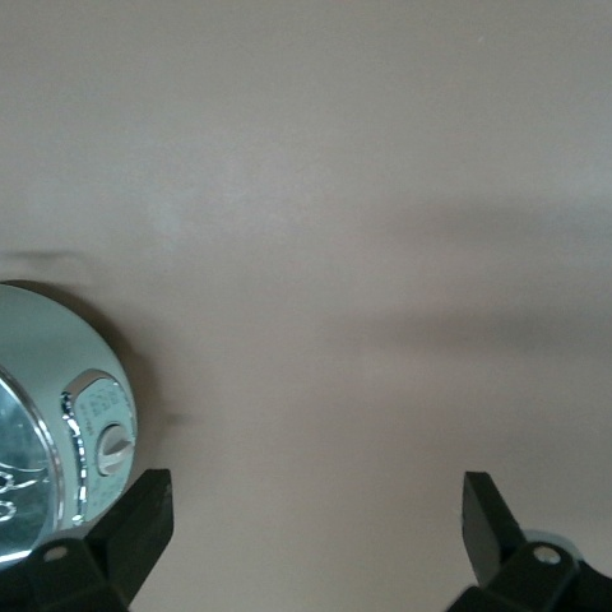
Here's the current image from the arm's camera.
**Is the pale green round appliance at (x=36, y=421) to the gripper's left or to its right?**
Left

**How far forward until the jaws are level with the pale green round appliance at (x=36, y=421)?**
6.7 in

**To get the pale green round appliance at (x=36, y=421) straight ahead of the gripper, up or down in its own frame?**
Down

